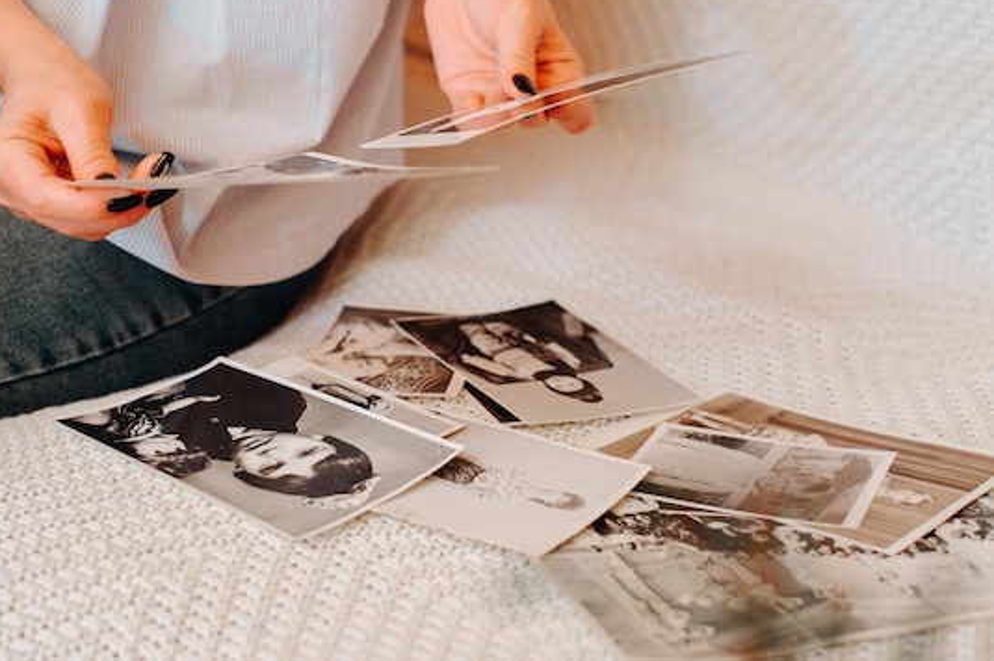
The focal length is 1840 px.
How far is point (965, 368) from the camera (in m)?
1.044
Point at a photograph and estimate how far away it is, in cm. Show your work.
Position in the image: (287, 171)
Edges: (71, 182), (495, 168)
Apparent size = √((495 - 71)² + (182 - 168)²) = 424 px
True size ≈ 20.5 cm
Depth = focal length × true size / apparent size = 1840 × 20.5 / 424 = 89.0 cm
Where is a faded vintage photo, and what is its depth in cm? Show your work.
Position in the image: (266, 444)
Edges: (62, 422), (448, 459)
Apparent size = √((448 - 62)² + (459 - 422)²) = 388 px
True size ≈ 19.4 cm
Depth = focal length × true size / apparent size = 1840 × 19.4 / 388 = 92.0 cm
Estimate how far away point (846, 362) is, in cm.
105.3
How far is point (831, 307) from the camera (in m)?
1.129
